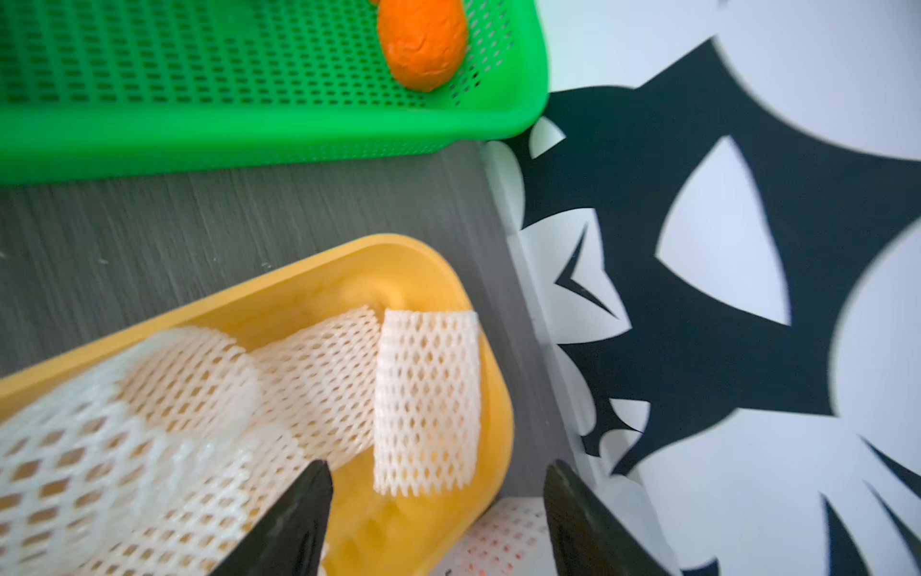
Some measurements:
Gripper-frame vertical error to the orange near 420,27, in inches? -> Go 5.6 inches up.
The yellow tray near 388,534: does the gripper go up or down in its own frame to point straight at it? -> Shift down.
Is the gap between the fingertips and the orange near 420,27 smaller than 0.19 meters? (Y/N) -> N.
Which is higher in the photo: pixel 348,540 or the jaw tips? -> In the photo, the jaw tips appear higher than pixel 348,540.
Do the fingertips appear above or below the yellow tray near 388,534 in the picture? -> In the picture, the fingertips are above the yellow tray near 388,534.
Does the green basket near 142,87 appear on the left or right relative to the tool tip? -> Left for the green basket near 142,87.
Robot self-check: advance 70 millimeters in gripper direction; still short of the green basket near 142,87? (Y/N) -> Y.
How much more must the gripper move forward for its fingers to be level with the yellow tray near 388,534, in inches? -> 2.1 inches along the approach axis.
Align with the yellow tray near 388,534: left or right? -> Easy: left.
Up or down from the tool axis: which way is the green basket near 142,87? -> The gripper should go up.
